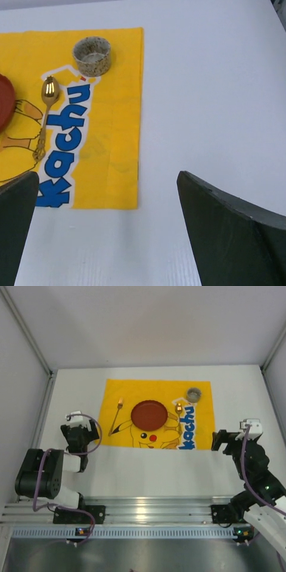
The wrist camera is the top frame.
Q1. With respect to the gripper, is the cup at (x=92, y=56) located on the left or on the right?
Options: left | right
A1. left

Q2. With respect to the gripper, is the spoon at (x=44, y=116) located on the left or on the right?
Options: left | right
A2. left

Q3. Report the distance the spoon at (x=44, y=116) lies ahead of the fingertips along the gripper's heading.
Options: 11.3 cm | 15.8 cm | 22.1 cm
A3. 22.1 cm

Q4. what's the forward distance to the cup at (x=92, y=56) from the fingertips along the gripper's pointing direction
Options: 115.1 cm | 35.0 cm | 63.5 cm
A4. 35.0 cm

